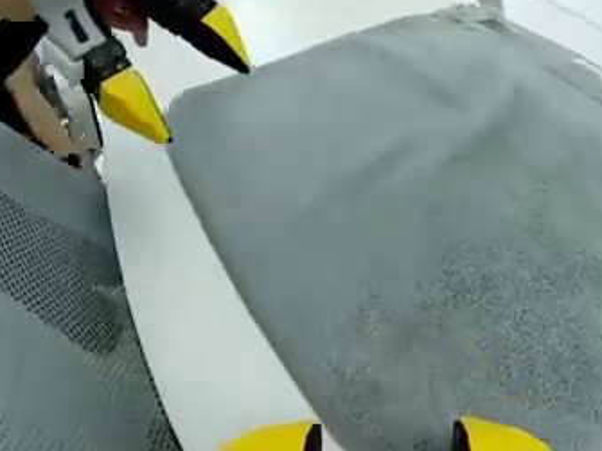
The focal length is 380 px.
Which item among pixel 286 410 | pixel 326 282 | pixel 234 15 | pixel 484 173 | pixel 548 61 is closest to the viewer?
pixel 286 410

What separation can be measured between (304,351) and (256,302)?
0.04 m

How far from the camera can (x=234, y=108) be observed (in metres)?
0.29

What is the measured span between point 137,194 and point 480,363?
23.9 centimetres

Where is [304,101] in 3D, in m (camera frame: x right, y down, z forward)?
(0.000, -0.093, 0.277)

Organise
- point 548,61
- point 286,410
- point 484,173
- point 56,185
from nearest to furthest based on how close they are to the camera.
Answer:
point 286,410
point 484,173
point 56,185
point 548,61

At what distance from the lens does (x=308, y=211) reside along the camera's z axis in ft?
0.69

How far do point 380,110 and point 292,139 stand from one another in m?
0.06

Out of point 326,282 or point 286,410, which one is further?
point 326,282

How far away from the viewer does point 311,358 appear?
160mm

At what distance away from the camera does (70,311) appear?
0.17 m

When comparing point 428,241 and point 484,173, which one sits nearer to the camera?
point 428,241

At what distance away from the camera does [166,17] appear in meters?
0.21

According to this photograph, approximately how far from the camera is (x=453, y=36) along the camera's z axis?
0.32 metres

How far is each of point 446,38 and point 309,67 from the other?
0.448 ft

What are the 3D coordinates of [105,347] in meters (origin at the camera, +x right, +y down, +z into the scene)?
(-0.107, 0.061, 0.175)

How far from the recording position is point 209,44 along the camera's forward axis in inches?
8.72

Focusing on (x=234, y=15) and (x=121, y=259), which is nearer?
(x=121, y=259)

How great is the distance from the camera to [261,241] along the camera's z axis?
20.4cm

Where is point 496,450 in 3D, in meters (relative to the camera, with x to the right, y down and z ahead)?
(0.047, 0.057, 0.074)

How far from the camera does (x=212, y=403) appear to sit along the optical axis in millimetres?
157

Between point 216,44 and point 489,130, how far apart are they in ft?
0.61

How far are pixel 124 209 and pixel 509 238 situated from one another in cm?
24.4
